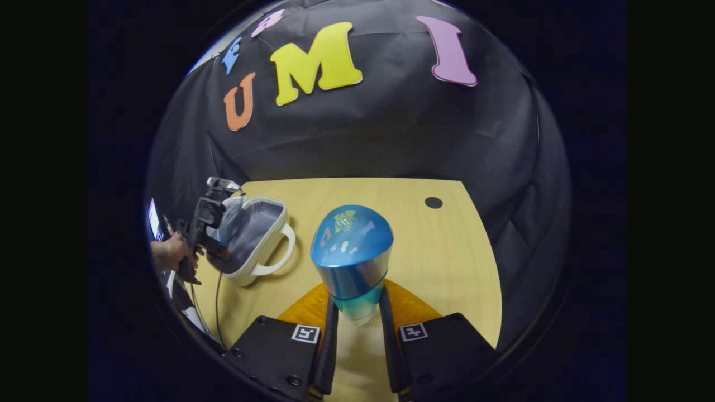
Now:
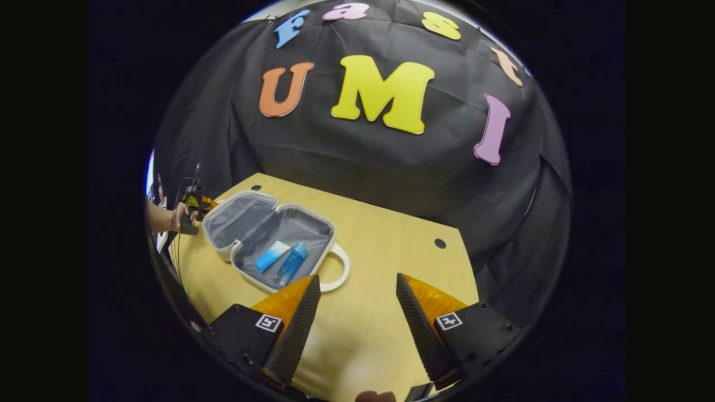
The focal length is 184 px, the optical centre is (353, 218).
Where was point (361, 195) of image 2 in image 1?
[332, 169]
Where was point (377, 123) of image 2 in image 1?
[316, 92]
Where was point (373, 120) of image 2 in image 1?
[311, 91]
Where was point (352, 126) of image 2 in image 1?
[297, 106]
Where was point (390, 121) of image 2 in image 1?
[326, 84]
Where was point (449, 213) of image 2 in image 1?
[437, 163]
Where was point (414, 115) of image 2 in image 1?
[346, 67]
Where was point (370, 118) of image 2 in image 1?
[307, 91]
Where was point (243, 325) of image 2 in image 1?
on the gripper
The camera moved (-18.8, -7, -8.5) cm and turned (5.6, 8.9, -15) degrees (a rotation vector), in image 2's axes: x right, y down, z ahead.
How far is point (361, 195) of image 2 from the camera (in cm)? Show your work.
Same point in image 1: (332, 169)
Lens distortion: too large to triangulate
Estimated depth ≈ 83.4 cm
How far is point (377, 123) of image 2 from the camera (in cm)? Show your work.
Same point in image 1: (316, 92)
Lens distortion: too large to triangulate
Estimated depth ≈ 62.7 cm
